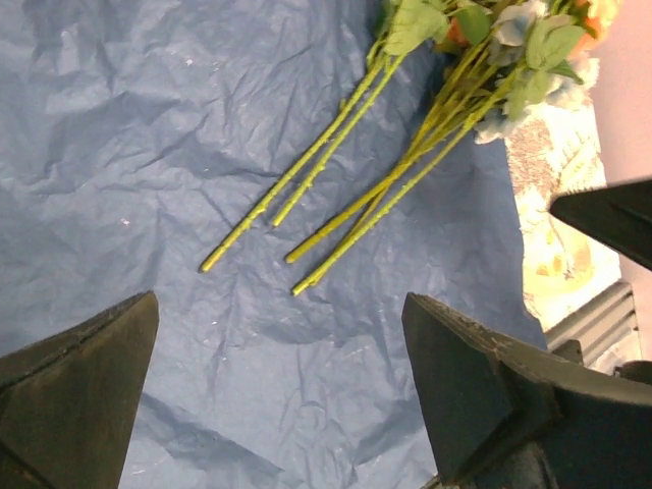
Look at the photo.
- What's the camera's distance to the spot at 340,146?
(A) 78 cm (B) 37 cm
- (B)
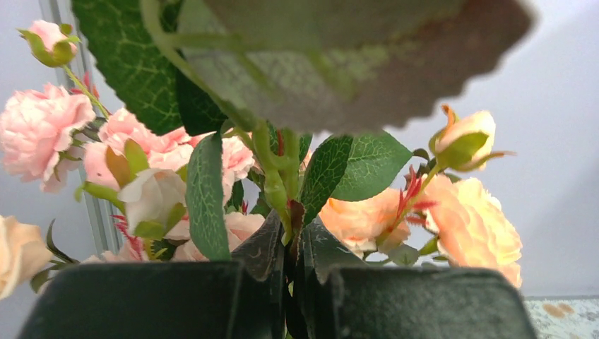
- What's the camera's distance to the spot at 216,172?
(A) 9 cm (B) 13 cm
- (A)
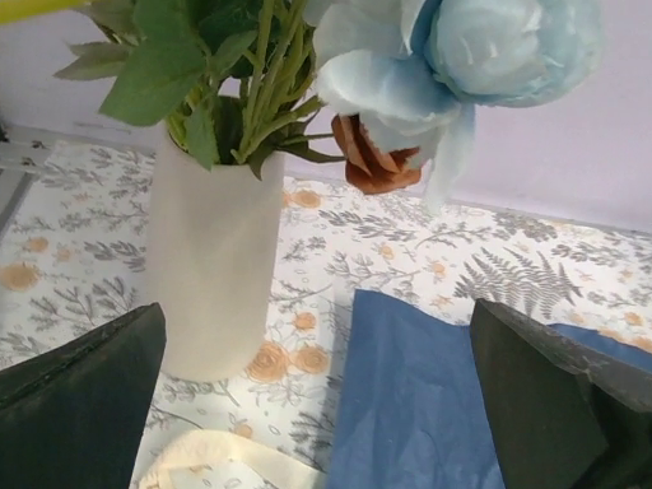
- What's the camera's distance to the spot at 498,399?
(A) 22 cm (B) 12 cm (C) 4 cm (D) 7 cm
- (B)
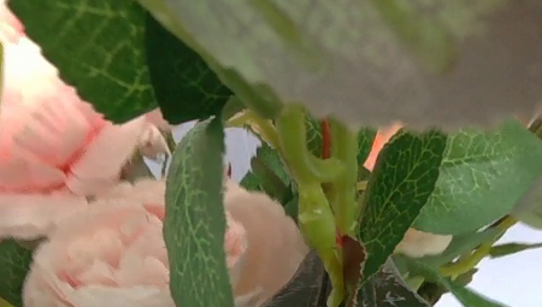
- What's the camera's distance to the spot at 117,225?
(A) 9 cm (B) 22 cm (C) 33 cm (D) 14 cm
- (D)
